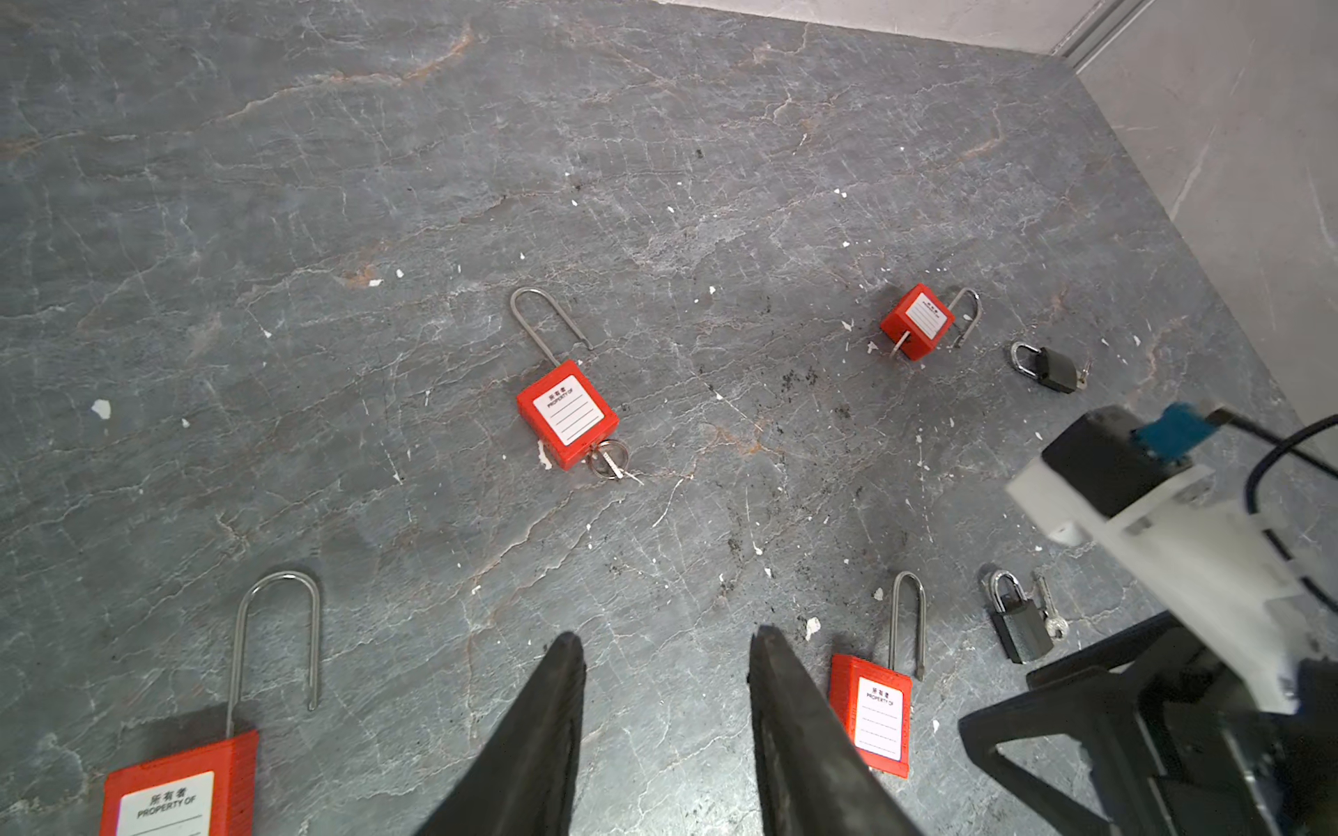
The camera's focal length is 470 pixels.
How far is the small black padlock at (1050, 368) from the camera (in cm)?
43.0
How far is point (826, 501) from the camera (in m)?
0.307
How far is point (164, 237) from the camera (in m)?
0.255
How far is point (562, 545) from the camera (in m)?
0.256
